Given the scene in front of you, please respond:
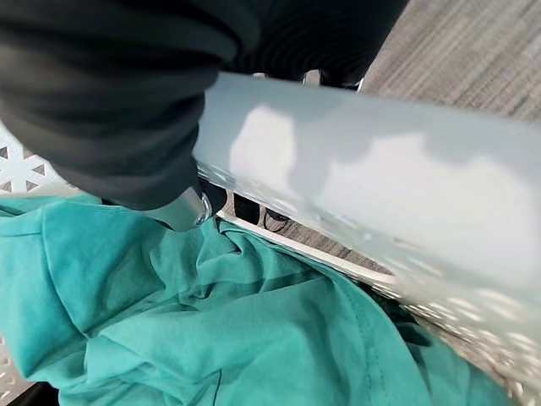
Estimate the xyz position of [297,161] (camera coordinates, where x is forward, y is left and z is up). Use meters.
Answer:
(0.060, -0.009, 0.012)

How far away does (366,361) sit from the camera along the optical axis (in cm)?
10.9

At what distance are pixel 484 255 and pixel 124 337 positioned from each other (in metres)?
0.141

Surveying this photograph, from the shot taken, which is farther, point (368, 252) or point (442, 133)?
point (368, 252)

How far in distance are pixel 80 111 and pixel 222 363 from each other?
0.364ft

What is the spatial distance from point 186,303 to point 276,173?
0.361ft

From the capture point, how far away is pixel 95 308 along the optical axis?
0.142 meters

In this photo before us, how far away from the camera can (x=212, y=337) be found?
0.121m

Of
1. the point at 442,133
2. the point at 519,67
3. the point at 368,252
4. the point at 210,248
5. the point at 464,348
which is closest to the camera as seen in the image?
the point at 442,133

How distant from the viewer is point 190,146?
0.067 m

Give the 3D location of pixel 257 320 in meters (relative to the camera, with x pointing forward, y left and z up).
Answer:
(0.122, 0.000, -0.048)

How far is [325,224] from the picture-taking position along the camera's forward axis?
0.068 metres

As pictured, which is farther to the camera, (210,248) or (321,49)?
(210,248)

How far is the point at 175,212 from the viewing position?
0.274 ft

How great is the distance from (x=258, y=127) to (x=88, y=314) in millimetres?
139

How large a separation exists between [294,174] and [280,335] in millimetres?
82

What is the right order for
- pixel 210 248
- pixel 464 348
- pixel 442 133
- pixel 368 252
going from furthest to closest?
pixel 210 248
pixel 464 348
pixel 368 252
pixel 442 133

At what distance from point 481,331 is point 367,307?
0.042 m

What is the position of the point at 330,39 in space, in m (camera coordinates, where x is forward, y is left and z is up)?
(0.063, -0.017, 0.042)

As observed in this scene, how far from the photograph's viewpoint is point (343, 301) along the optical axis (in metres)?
0.121

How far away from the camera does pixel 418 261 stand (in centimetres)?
6.0

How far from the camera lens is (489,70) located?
611 mm

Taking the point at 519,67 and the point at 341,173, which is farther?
the point at 519,67
